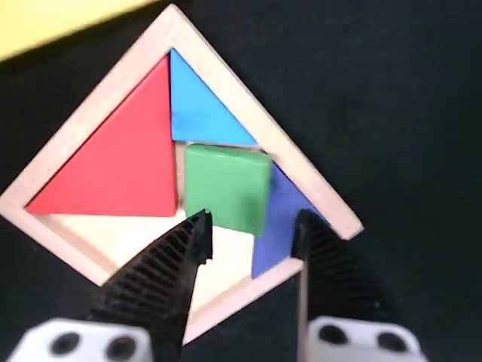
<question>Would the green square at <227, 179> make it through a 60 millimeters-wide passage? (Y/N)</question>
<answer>Y</answer>
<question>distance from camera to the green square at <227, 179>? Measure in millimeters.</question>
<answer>Around 145 millimeters.</answer>
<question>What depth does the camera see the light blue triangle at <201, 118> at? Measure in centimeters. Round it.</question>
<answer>About 14 centimeters.</answer>
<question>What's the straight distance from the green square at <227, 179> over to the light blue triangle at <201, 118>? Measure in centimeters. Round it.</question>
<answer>I'd say 3 centimeters.</answer>
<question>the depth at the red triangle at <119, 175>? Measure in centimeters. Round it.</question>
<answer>Close to 15 centimeters.</answer>
